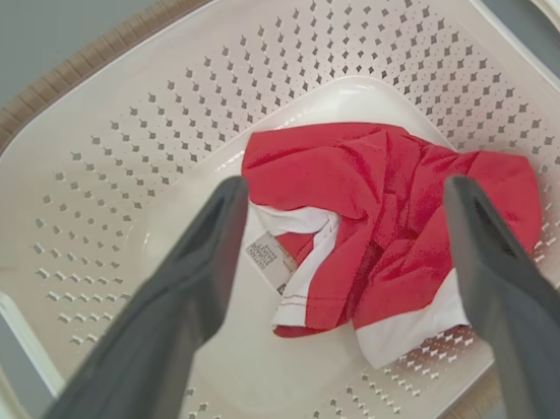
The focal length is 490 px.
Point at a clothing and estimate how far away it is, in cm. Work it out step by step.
Pixel: (345, 177)
Opposite edges: (384, 125), (407, 350)
Size in the image = sqrt((407 - 384)^2 + (350 - 125)^2) = 226 px
Actual size ≈ 14.8 cm
Distance = focal length * actual size / size in the image = 490 * 14.8 / 226 = 32.1 cm
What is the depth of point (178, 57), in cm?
27.5
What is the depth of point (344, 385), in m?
0.299
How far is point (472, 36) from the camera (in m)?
0.296
